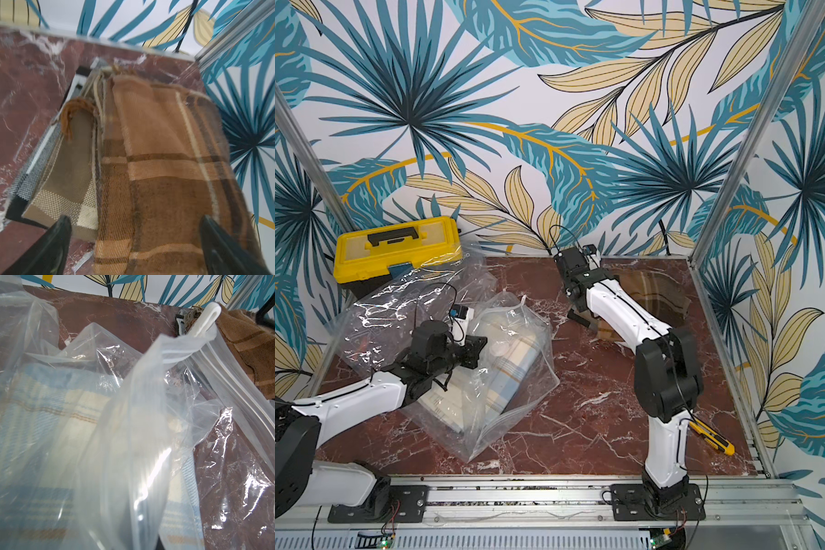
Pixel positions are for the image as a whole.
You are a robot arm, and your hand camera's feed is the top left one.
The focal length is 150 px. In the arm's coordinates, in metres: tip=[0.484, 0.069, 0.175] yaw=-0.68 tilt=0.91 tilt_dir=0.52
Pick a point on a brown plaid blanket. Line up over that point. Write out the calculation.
Brown plaid blanket: at (156, 166)
Where the gripper would land: (98, 211)
Error right in the picture: about 0.071 m
Error up in the picture: about 0.052 m
Picture right, in the arm's axes = (cos(yaw), sin(yaw)) = (cos(-0.68), sin(-0.68)) = (0.778, -0.629)
Picture up, in the arm's axes = (-sin(yaw), cos(yaw)) = (0.629, 0.778)
Move = error right * picture right + error up * picture up = 0.071 * (0.778, -0.629) + 0.052 * (0.629, 0.778) = (0.088, -0.004) m
Goal = tip + move = (0.484, 0.069) + (0.088, -0.004) = (0.572, 0.065) m
Distance to move = sqrt(0.088^2 + (-0.004)^2) = 0.088 m
Already lined up (within 0.02 m)? 0.088 >= 0.02, so no
